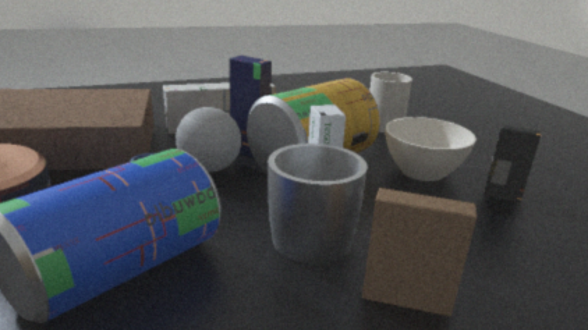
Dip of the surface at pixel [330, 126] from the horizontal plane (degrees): 90
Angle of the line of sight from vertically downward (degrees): 66
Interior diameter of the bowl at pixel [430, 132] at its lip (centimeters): 7.9
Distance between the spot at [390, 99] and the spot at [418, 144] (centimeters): 7.8
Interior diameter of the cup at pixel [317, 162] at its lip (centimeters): 5.7
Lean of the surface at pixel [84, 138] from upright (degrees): 0
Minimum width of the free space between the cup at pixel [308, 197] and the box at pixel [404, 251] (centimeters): 2.6
